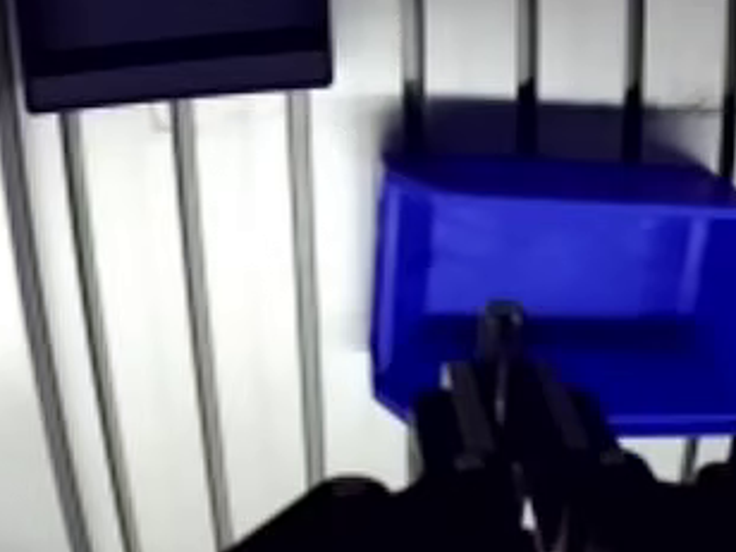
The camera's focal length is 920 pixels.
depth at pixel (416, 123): 403 millimeters
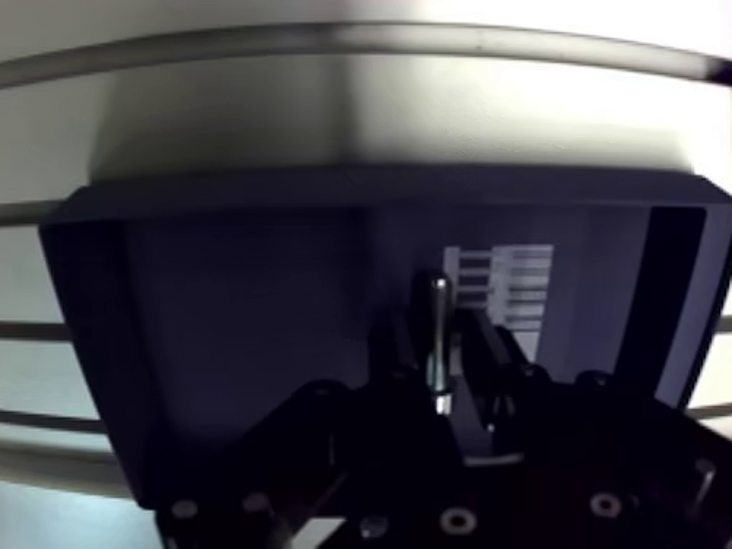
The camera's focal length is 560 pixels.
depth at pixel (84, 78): 149 millimeters
